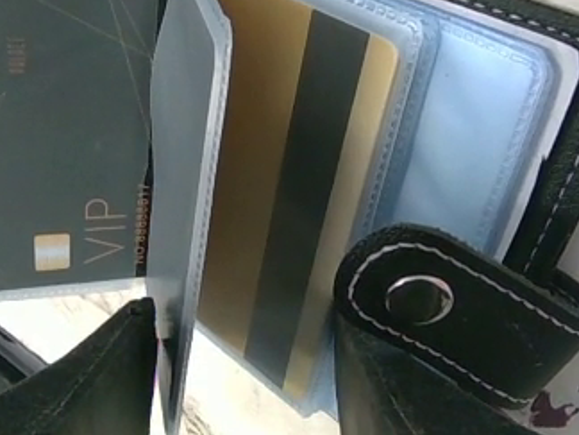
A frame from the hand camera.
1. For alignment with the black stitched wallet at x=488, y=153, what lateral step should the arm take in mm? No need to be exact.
right: 42
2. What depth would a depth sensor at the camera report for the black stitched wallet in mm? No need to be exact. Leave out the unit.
115
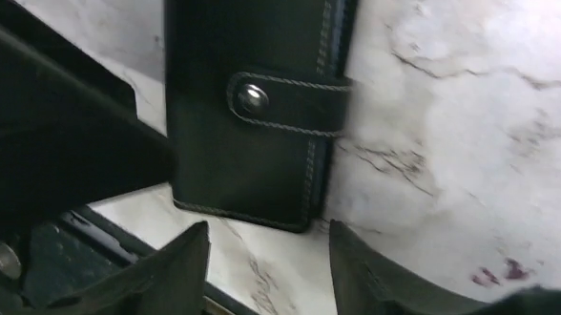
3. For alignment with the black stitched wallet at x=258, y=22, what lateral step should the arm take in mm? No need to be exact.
left: 3
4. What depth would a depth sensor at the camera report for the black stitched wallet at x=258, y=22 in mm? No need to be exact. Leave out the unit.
128
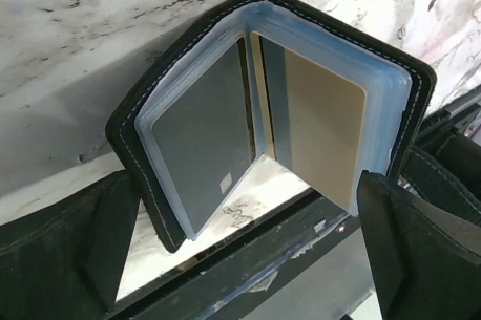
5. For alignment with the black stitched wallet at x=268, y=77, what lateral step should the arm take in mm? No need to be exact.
right: 8
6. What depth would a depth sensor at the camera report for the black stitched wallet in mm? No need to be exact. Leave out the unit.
173
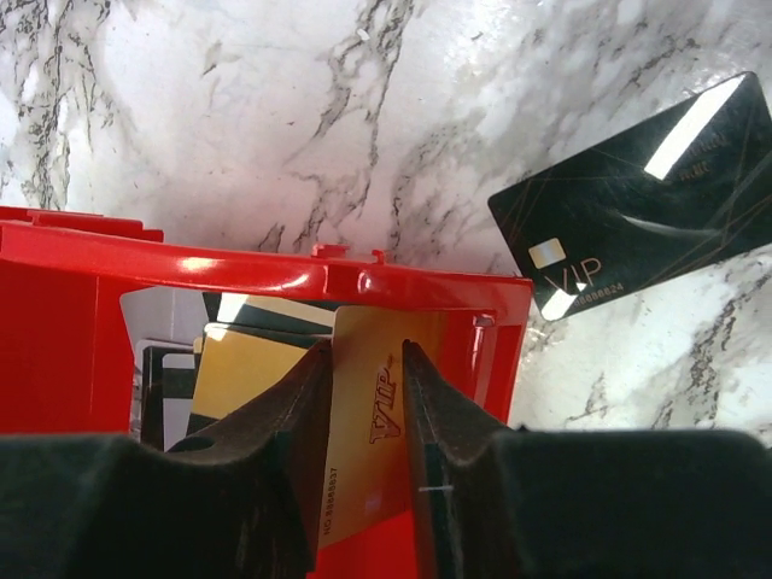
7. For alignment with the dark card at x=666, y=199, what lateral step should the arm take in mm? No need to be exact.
right: 98
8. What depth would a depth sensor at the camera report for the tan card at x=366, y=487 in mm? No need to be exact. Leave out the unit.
146
